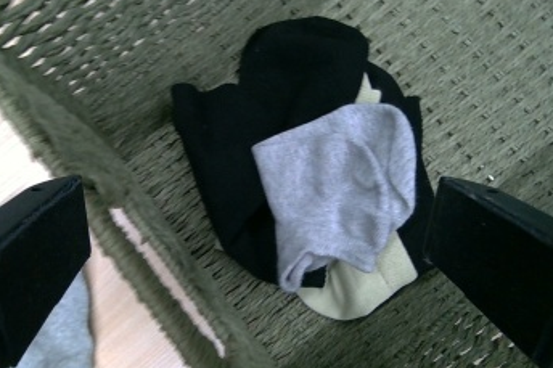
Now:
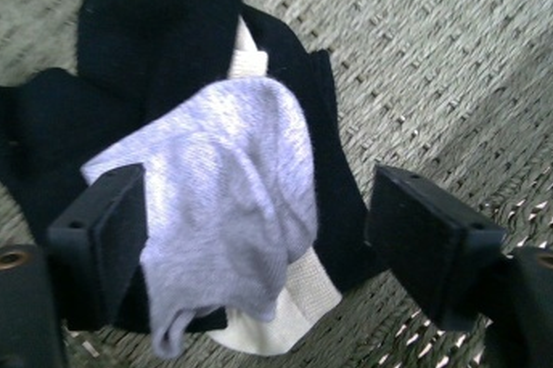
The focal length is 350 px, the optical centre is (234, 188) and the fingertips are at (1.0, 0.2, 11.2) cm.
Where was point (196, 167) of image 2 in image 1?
[333, 156]
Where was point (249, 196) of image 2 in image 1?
[371, 177]
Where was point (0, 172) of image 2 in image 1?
[195, 143]
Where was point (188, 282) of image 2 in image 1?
[313, 236]
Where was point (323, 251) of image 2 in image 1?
[406, 237]
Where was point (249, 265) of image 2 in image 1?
[359, 229]
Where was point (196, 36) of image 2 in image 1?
[336, 74]
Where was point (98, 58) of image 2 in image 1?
[257, 82]
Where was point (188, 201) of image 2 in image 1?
[322, 179]
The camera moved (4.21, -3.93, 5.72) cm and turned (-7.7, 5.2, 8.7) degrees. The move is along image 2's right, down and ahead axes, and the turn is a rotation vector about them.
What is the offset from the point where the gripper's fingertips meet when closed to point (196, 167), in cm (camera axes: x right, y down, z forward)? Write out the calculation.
Same point in image 1: (333, 156)
Lens distortion: small
Without the rotation = (333, 156) rotated by (7.7, -5.2, -8.7) degrees = (292, 97)
Disparity in x = 292 - 196 = 96 px
Pixels from centre = 292 - 234 = 58 px
Depth = (focal length * move right - pixels from centre * move ahead) / disparity = (350 * 4.21 - 58 * 5.72) / 96 = (1473.5 - 331.76) / 96 = 1141.74 / 96 = 11.9 cm
Right of the camera = (x - centre x) * depth / focal length = (196 - 234) * 11.9 / 350 = -1.3 cm
Down from the camera = (y - centre y) * depth / focal length = (167 - 188) * 11.9 / 350 = -0.7 cm
Offset = (right, down, depth) - fingertips = (-1.3, -0.7, 11.9) - (1.0, 0.2, 11.2) = (-2.3, -0.9, 0.7) cm
Would the fingertips close on that exact spot? maybe
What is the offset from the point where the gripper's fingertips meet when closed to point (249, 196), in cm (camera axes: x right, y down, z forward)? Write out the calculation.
Same point in image 1: (371, 177)
Lens distortion: small
Without the rotation = (371, 177) rotated by (7.7, -5.2, -8.7) degrees = (331, 113)
Disparity in y = 113 - 196 = -83 px
Pixels from centre = 113 - 188 = -75 px
Depth = (focal length * move down - pixels from centre * move ahead) / disparity = (350 * (-3.93) - (-75) * 5.72) / (-83) = (-1375.5 - (-429)) / (-83) = -946.5 / (-83) = 11.4 cm
Right of the camera = (x - centre x) * depth / focal length = (249 - 234) * 11.4 / 350 = 0.5 cm
Down from the camera = (y - centre y) * depth / focal length = (196 - 188) * 11.4 / 350 = 0.3 cm
Offset = (right, down, depth) - fingertips = (0.5, 0.3, 11.4) - (1.0, 0.2, 11.2) = (-0.5, 0.1, 0.2) cm
Would the fingertips close on that exact spot? yes
